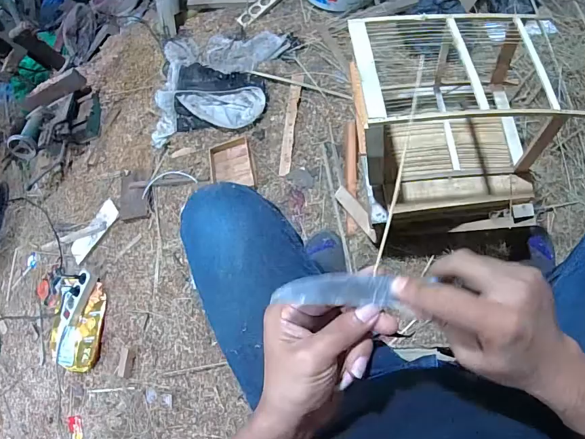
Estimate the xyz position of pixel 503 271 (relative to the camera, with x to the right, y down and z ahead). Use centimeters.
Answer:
(14.2, 3.1, 25.6)

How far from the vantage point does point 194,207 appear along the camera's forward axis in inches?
22.01

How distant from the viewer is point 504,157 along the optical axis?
0.733m

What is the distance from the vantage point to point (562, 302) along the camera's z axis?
1.422 ft

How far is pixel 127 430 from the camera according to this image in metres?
0.994

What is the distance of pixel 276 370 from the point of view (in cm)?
29.1

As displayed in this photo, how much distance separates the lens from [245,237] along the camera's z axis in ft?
1.712

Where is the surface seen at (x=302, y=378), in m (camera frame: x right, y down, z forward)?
(0.006, 0.108, 0.271)

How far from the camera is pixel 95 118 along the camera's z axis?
1272 mm

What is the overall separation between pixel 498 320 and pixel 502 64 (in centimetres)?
70.3

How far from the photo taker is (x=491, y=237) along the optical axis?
853mm

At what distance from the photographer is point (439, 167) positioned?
2.446ft

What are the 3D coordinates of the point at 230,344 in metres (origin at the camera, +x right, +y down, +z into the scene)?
(-0.082, 0.157, 0.517)
